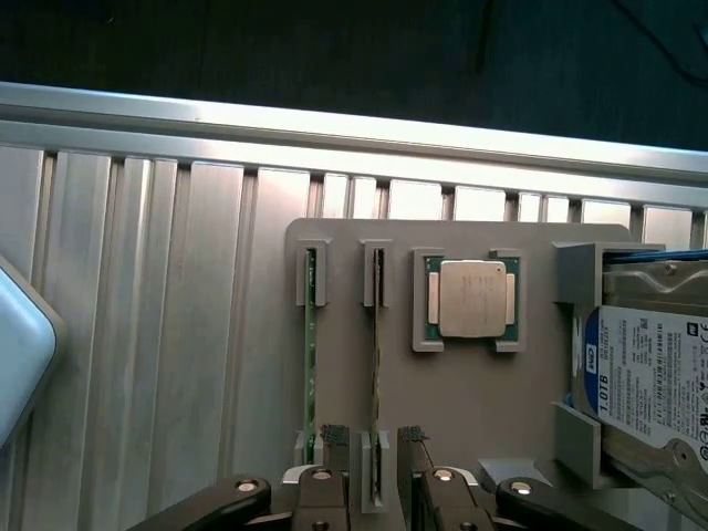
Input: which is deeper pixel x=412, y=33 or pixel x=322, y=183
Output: pixel x=412, y=33
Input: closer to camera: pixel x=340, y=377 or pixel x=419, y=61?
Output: pixel x=340, y=377
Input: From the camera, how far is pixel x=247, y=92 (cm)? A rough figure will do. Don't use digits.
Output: one hundred eleven centimetres
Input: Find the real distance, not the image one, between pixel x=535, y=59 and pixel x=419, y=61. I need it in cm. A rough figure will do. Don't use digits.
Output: thirty-one centimetres
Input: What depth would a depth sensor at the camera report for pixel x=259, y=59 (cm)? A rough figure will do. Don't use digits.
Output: one hundred twelve centimetres
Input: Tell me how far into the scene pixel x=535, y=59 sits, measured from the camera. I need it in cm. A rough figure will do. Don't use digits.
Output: one hundred fifteen centimetres
